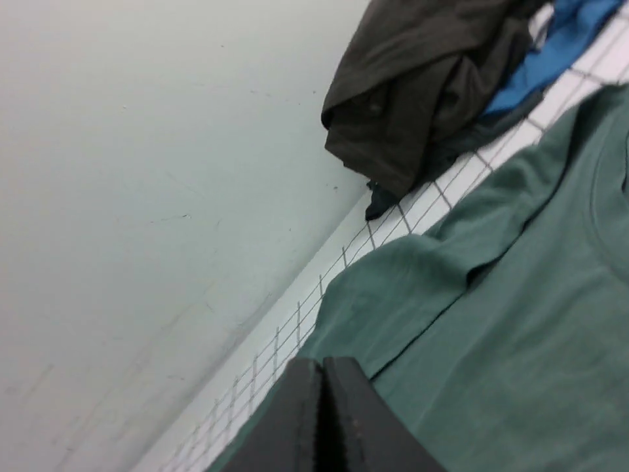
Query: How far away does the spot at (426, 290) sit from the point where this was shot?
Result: 50.0 cm
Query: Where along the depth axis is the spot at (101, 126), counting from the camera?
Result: 74.1 cm
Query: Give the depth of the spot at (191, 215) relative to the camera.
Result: 81.7 cm
